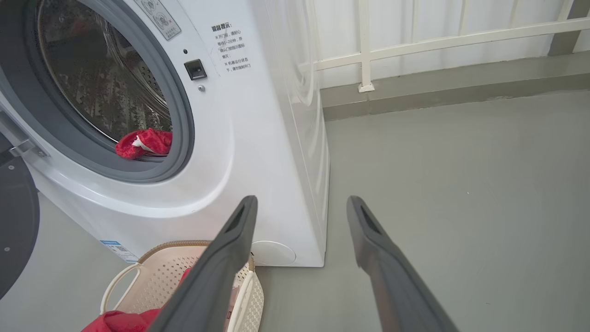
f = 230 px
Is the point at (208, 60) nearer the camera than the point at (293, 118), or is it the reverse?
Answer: the point at (208, 60)
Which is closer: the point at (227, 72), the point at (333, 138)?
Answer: the point at (227, 72)
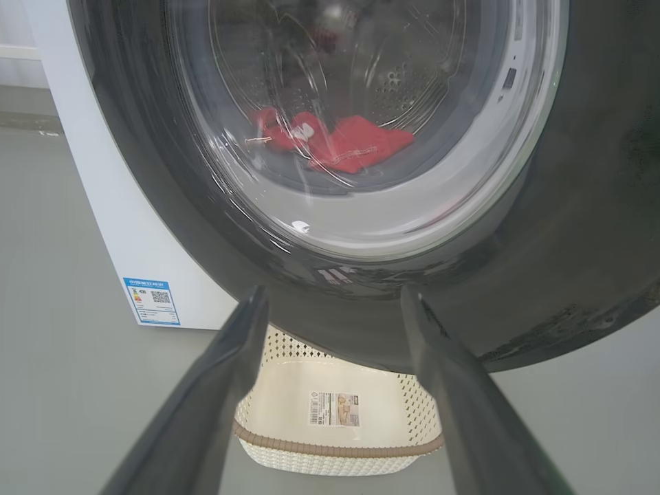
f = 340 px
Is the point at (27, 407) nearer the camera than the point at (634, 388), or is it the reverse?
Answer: the point at (27, 407)
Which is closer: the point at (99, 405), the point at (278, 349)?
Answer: the point at (99, 405)
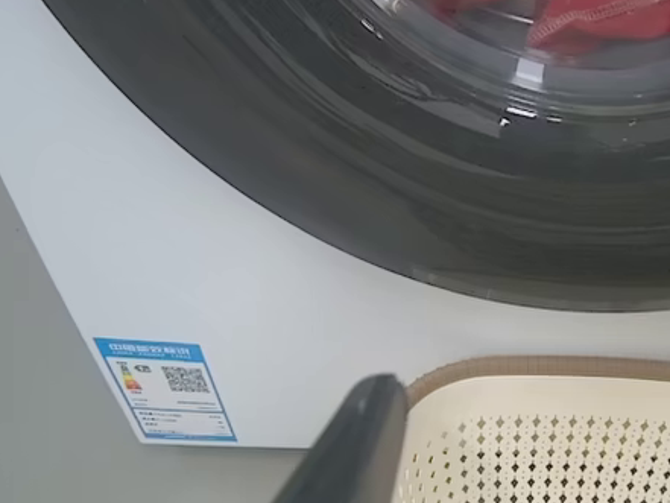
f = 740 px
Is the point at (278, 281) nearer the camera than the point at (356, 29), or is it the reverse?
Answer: the point at (356, 29)
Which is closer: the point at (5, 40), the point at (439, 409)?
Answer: the point at (5, 40)
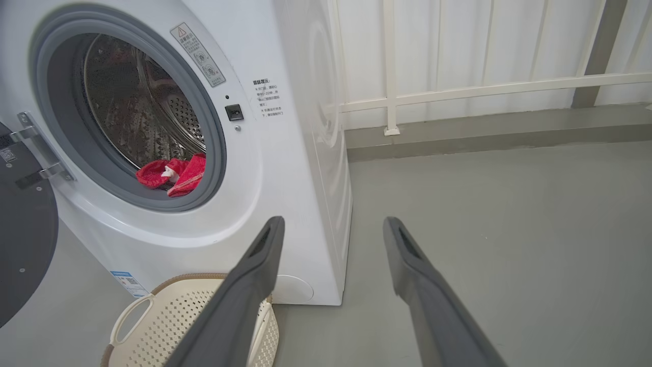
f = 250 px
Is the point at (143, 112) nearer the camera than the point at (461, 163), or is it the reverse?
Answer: the point at (143, 112)
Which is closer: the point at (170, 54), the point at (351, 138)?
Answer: the point at (170, 54)
